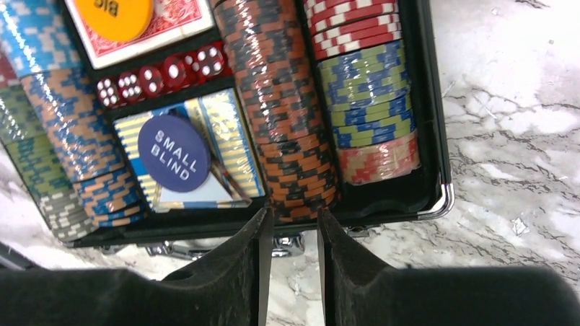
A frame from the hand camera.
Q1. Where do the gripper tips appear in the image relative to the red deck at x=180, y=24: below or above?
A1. below

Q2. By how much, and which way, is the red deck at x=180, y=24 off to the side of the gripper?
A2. left by 63 mm

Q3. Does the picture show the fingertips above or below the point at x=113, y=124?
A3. below

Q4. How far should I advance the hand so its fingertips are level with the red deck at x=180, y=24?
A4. 88 mm

